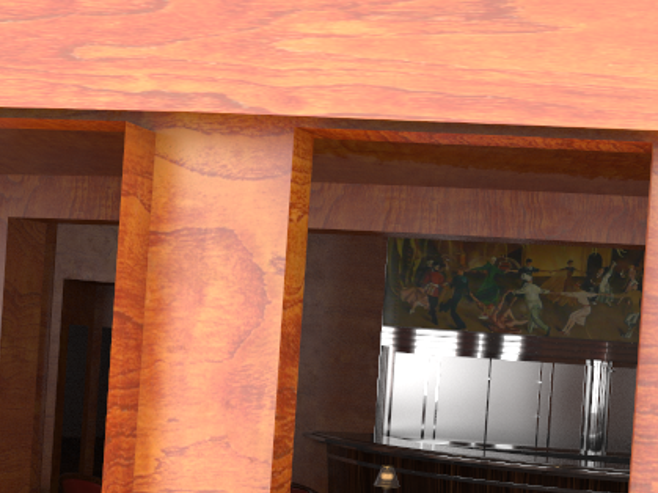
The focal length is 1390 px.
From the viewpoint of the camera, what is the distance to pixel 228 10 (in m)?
3.35

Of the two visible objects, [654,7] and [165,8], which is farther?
[165,8]

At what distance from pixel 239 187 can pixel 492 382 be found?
39.3ft

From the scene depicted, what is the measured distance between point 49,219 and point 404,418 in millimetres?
9034

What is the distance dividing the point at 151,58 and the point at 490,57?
31.9 inches

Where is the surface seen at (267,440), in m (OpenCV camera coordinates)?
(-0.15, 0.48, 3.46)

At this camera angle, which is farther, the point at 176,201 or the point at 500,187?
the point at 500,187

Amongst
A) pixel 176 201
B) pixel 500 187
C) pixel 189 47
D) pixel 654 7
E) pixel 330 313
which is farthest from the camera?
pixel 330 313

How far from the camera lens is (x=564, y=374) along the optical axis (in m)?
15.2

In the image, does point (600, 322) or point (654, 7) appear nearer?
point (654, 7)

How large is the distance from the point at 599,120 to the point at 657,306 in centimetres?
48

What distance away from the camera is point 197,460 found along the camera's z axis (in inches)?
138

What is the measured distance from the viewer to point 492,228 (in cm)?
584

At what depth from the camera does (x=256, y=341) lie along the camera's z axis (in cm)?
349

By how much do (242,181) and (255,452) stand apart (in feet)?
2.22

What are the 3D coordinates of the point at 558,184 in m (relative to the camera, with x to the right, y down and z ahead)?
(0.91, -0.25, 5.52)

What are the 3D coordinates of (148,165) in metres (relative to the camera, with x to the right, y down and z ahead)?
(-0.45, -0.20, 3.58)

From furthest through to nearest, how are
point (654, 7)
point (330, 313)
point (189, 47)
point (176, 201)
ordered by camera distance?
point (330, 313), point (176, 201), point (189, 47), point (654, 7)

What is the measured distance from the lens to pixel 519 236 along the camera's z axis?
5809mm

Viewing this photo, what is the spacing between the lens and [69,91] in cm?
346

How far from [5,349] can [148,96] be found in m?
3.65

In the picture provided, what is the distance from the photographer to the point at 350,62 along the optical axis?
326 cm

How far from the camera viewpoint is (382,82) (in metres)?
3.23
